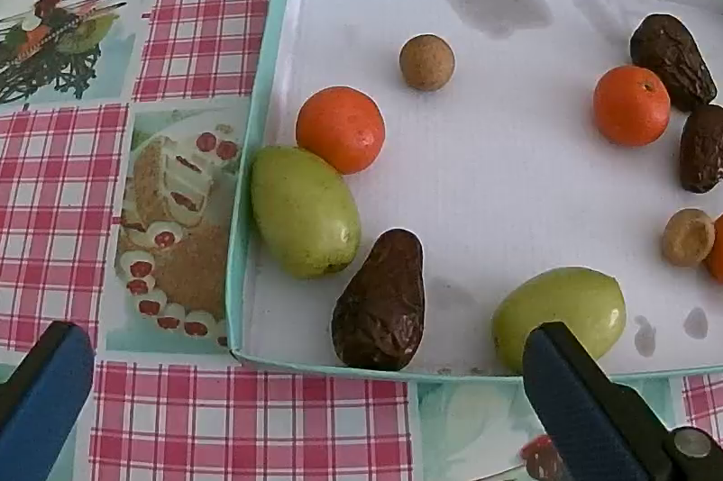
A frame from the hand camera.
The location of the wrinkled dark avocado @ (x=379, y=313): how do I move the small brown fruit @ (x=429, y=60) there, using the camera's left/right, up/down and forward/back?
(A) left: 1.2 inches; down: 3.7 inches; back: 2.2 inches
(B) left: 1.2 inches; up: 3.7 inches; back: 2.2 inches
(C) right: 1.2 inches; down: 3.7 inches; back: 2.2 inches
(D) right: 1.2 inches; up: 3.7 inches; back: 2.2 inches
A
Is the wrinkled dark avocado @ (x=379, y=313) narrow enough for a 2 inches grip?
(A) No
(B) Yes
B
